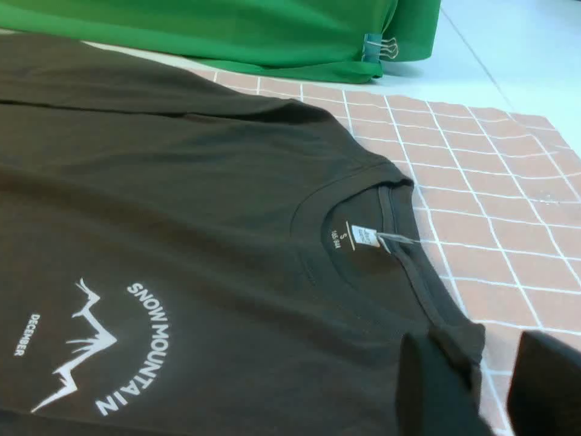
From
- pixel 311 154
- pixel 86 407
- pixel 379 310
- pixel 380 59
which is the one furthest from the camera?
pixel 380 59

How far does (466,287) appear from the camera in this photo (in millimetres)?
377

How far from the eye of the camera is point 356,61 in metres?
0.64

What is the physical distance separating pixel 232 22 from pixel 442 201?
1.030 ft

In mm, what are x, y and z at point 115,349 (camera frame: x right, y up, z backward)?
(-94, -71, -293)

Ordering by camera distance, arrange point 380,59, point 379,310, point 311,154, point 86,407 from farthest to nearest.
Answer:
point 380,59 > point 311,154 > point 379,310 > point 86,407

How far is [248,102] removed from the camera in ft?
1.79

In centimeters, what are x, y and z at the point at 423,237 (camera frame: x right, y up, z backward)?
(10.1, -1.5, -41.8)

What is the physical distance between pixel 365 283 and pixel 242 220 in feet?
0.33

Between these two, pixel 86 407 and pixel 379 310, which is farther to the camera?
pixel 379 310

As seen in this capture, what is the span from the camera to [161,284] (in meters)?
0.34

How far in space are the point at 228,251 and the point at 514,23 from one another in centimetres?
68.8

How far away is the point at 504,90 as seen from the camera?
656 mm

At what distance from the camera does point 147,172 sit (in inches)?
17.04

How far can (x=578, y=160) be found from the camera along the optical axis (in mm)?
549

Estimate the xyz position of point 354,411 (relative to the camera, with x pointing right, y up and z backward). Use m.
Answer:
(0.033, -0.100, -0.285)

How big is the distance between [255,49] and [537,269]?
1.269 ft

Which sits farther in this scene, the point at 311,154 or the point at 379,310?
the point at 311,154

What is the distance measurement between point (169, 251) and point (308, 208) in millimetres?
119

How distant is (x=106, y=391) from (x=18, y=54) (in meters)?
0.43

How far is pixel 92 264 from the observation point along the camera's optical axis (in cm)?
34.1

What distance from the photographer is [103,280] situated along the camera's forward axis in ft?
1.09

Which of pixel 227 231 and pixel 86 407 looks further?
pixel 227 231
